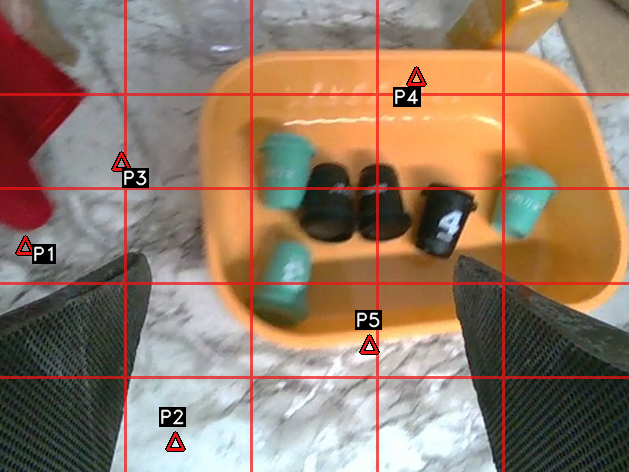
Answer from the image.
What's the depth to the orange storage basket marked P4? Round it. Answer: Approximately 0.33 m.
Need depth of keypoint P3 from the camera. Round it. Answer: 0.33 m.
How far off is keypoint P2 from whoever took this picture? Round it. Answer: 0.30 m from the camera.
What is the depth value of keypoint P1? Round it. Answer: The camera is 0.31 m from keypoint P1.
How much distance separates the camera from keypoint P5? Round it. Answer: About 0.34 m from the camera.
